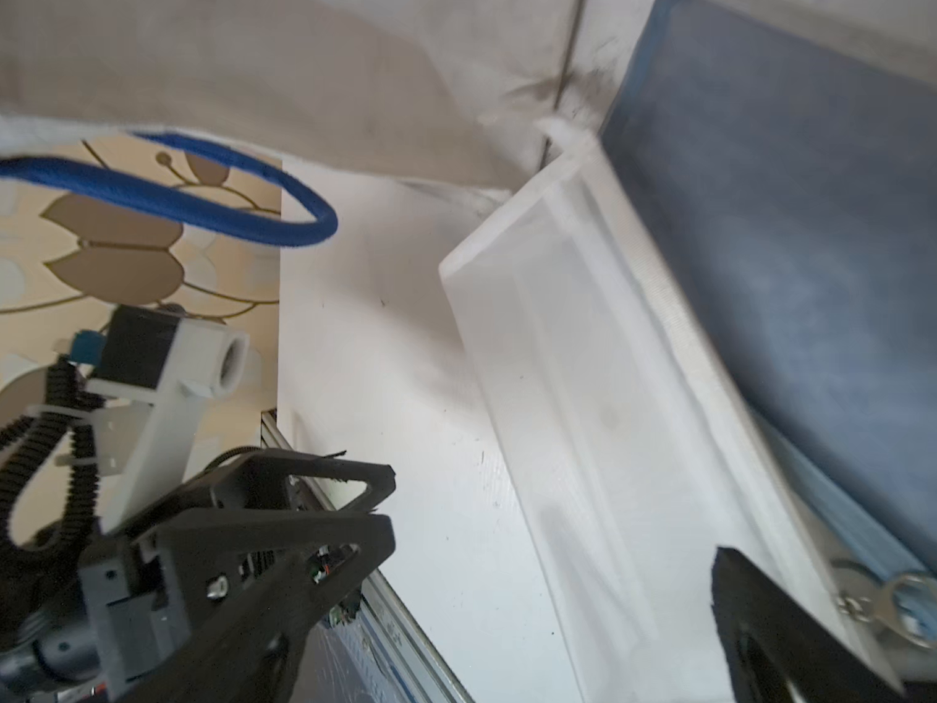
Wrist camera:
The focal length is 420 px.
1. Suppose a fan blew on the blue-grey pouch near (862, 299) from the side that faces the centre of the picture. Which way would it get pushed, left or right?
right
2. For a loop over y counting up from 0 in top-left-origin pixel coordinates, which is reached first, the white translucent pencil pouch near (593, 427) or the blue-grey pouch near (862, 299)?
the blue-grey pouch
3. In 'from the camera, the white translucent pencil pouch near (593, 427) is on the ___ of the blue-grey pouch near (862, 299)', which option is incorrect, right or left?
right
